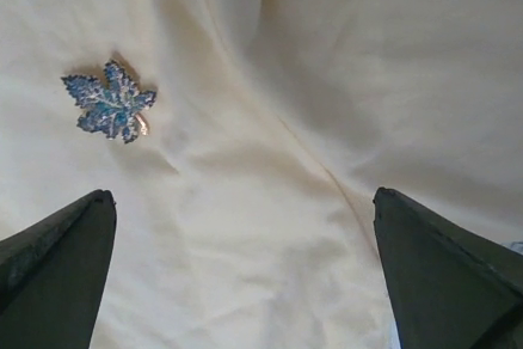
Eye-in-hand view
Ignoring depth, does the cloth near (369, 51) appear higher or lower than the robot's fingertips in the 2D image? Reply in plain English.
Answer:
In the 2D image, the cloth near (369, 51) appears higher than the robot's fingertips.
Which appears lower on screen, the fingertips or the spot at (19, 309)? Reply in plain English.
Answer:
In the photo, the spot at (19, 309) appears lower than the fingertips.
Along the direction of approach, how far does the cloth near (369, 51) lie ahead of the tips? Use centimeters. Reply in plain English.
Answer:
Still 6.0 centimetres.
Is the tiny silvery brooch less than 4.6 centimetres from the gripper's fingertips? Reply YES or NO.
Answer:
NO.
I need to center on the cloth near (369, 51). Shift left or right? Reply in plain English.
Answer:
Right, judging by the image.
